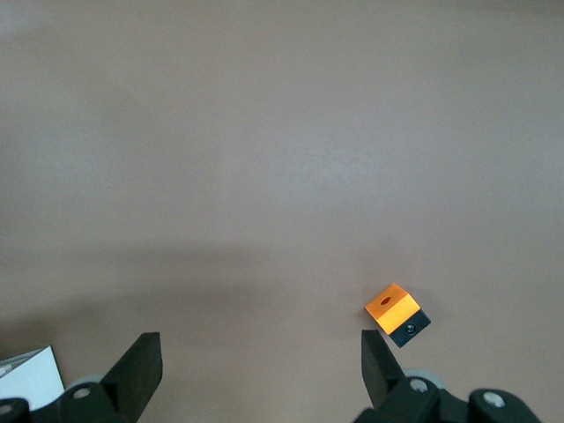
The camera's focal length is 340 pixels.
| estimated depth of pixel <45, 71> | 605 mm |
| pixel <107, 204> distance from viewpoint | 619 mm |
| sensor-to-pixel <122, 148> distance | 615 mm |
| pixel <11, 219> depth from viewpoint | 615 mm |
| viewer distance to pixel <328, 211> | 630 mm |
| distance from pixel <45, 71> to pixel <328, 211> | 568 mm |
